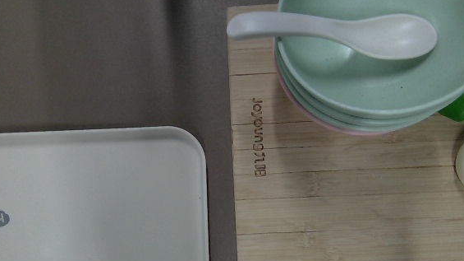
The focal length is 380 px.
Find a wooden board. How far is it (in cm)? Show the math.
Pixel: (355, 199)
Edge pixels: (233, 157), (456, 150)
Span in the image = √((456 - 233)² + (157 - 150)²) = 223 px
Real span ≈ 19.7 cm
Distance from the camera = focal length × real span / span in the image = 380 × 19.7 / 223 = 33.6 cm
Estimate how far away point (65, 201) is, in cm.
36.1
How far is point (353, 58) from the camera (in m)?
0.282
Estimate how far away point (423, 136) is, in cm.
33.4
